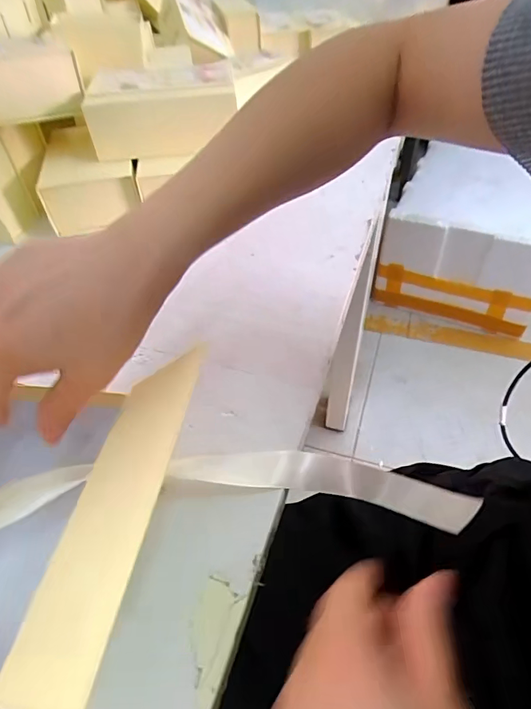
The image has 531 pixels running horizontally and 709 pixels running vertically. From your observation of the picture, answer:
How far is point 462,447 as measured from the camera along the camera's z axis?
1180 millimetres

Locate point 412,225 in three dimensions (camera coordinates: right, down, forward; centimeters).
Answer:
(41.3, -36.0, 123.6)

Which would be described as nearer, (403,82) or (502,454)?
(403,82)

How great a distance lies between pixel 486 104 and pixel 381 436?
3.463ft

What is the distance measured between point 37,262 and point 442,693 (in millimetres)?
255

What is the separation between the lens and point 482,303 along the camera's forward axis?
1.330 m

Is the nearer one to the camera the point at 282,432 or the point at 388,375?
the point at 282,432

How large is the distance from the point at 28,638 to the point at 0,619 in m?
0.074

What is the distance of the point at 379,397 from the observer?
1.234m

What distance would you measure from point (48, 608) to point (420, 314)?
1.408m

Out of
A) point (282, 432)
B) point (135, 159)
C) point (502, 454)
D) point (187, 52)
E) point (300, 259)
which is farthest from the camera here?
point (502, 454)

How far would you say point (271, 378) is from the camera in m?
0.354

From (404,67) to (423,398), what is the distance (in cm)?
108.5

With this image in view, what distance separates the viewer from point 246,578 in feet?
0.829

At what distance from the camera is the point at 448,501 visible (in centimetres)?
30.8

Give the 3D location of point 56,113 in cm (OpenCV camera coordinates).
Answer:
(-22.9, -26.4, 48.4)

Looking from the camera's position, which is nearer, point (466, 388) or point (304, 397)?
point (304, 397)

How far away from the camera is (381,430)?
3.945 ft

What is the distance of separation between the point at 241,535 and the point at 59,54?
52.5 centimetres

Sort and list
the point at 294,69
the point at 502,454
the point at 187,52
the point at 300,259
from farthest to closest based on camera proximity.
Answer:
1. the point at 502,454
2. the point at 187,52
3. the point at 300,259
4. the point at 294,69

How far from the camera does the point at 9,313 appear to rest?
203 mm

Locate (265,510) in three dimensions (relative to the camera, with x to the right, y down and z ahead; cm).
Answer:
(0.0, 9.9, 27.9)

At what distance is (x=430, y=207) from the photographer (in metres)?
1.211
